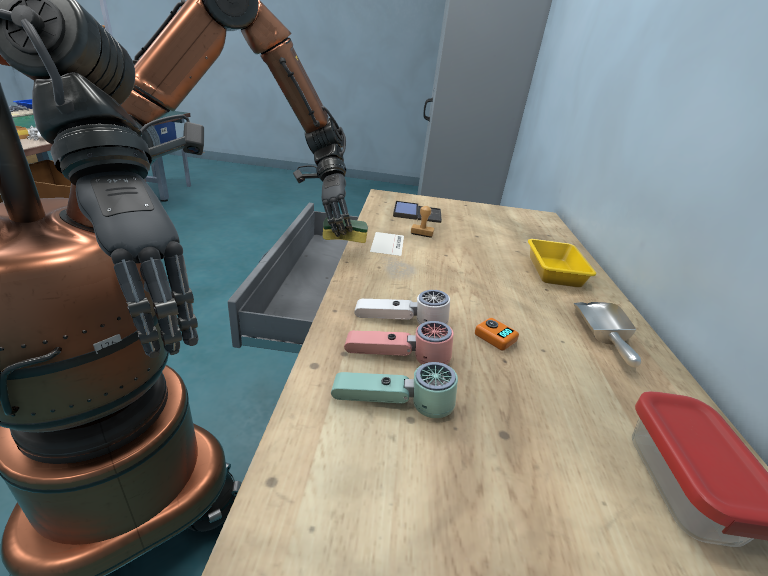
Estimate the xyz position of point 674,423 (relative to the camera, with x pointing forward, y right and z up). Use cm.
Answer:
(48.1, 35.0, -16.3)

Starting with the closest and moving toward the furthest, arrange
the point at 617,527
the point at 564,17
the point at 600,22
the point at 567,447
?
the point at 617,527
the point at 567,447
the point at 600,22
the point at 564,17

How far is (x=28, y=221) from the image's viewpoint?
28.78 inches

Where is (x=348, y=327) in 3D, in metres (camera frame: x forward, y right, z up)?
(0.689, -0.061, -0.068)

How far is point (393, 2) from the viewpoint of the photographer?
3924 mm

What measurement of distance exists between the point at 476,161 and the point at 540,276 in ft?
4.556

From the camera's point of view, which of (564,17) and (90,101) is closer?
(90,101)

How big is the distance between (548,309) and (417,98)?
409.1 centimetres

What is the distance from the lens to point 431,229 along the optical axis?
1.072 meters

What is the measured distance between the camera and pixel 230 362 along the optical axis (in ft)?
6.137

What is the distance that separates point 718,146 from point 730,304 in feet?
0.914

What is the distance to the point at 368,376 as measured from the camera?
21.73 inches

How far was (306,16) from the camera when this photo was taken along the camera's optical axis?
405.0 centimetres

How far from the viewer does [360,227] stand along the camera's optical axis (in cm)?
87.7

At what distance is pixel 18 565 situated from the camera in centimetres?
88.6

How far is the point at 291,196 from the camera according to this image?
3.994 m

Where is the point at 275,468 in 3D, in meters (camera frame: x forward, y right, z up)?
(0.447, -0.121, -0.202)

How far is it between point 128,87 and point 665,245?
35.29 inches

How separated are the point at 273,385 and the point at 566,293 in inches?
52.41

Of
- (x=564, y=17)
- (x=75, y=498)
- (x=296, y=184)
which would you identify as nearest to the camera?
(x=75, y=498)

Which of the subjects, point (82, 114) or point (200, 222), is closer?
point (82, 114)

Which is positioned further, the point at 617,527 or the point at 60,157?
the point at 617,527

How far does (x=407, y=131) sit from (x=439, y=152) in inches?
101.53
